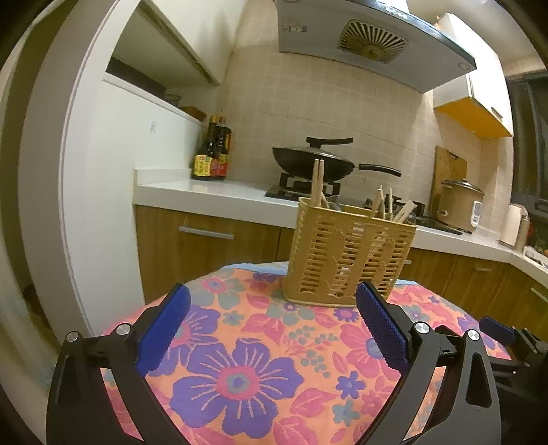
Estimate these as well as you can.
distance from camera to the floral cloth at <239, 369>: 172 mm.
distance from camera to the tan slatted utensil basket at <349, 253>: 277 mm.
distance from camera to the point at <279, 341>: 220 mm.
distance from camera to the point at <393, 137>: 951 mm.
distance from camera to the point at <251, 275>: 356 mm.
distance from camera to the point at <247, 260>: 511 mm.
